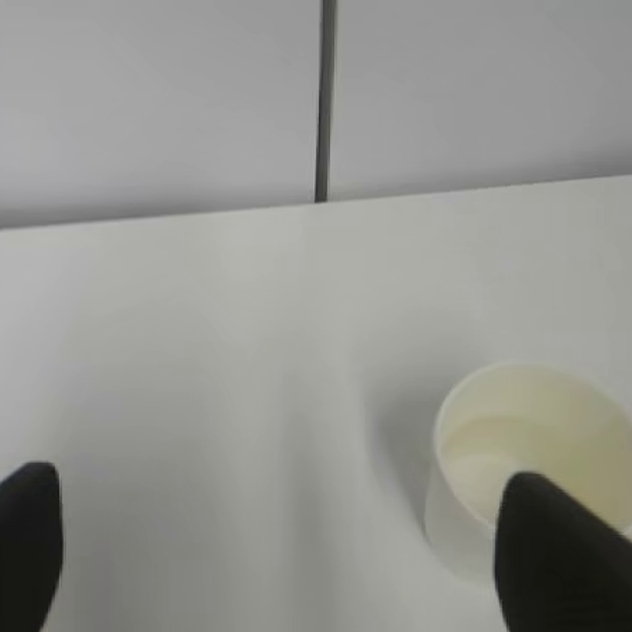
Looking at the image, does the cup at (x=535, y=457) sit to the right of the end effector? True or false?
true
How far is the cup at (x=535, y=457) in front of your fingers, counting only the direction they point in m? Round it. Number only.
0.16
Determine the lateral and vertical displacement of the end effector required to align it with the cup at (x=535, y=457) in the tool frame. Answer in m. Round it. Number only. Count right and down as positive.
0.11, 0.09
